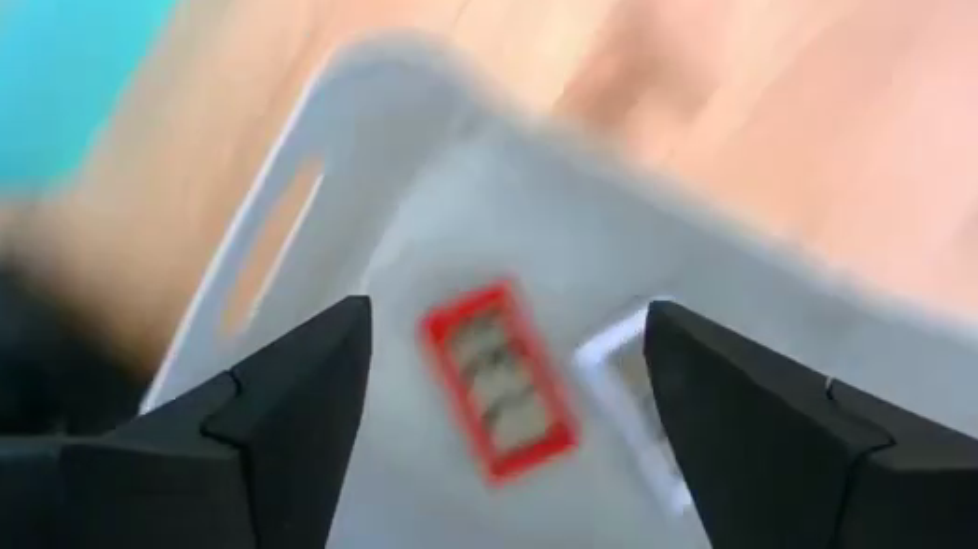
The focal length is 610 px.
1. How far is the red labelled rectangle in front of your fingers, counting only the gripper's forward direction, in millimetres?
87
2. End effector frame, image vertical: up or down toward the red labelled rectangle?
down
